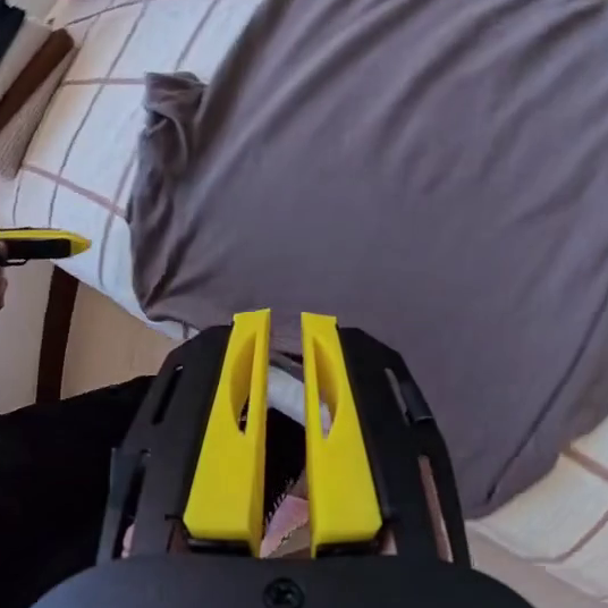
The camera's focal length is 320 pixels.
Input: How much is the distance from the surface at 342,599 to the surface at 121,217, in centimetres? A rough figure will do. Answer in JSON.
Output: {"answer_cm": 46}
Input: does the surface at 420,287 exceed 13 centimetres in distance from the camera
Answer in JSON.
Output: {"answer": true}
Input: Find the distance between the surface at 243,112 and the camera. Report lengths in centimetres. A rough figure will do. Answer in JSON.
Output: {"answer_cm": 33}
